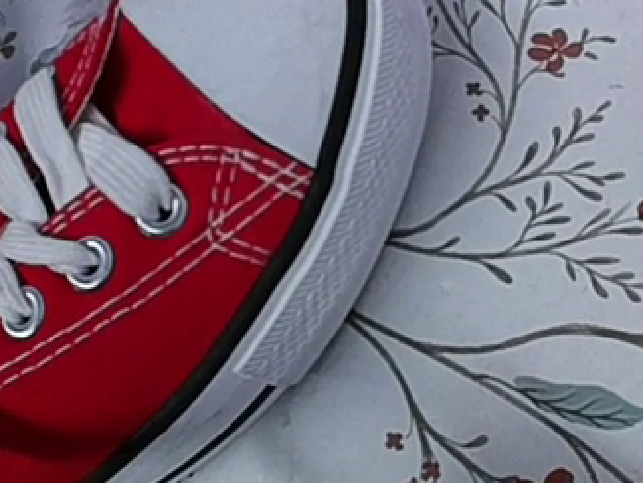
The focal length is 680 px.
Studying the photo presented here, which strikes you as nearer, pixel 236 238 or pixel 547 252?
pixel 236 238

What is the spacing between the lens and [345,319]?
0.146 metres

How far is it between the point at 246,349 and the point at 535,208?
0.069 metres

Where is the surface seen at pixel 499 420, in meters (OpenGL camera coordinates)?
(0.035, -0.036, -0.130)

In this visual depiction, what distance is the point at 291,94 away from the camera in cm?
11.8

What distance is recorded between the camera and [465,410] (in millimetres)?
132

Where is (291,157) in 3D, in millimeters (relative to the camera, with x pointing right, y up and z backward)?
(-5, 15, -117)

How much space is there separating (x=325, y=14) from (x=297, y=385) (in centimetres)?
7.7

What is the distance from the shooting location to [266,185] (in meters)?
0.117

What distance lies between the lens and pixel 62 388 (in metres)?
0.113

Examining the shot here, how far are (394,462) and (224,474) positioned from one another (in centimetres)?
3.8

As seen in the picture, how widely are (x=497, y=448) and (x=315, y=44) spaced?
0.086 m

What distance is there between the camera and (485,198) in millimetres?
145

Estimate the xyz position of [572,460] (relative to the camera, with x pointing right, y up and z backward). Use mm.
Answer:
(49, -44, -123)

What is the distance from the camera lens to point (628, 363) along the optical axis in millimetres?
126

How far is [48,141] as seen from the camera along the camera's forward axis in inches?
4.88

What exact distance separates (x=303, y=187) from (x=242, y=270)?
0.059 ft

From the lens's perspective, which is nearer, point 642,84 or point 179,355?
point 179,355

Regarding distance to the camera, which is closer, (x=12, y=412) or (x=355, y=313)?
(x=12, y=412)

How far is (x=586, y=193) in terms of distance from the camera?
0.139 m

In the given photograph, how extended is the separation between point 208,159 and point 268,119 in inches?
0.50
